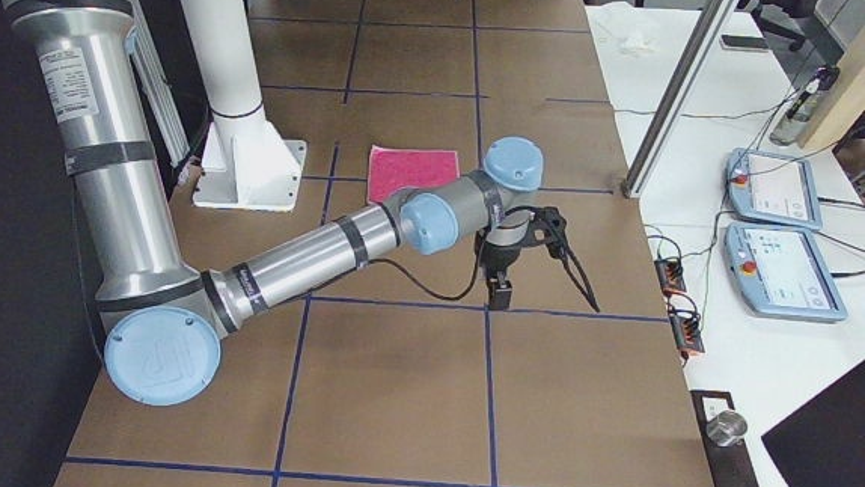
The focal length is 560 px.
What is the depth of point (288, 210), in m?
1.406
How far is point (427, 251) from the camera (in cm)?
72.7
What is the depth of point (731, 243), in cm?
145.9
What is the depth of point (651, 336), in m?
1.197
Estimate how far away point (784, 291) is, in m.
1.359
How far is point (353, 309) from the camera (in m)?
1.233
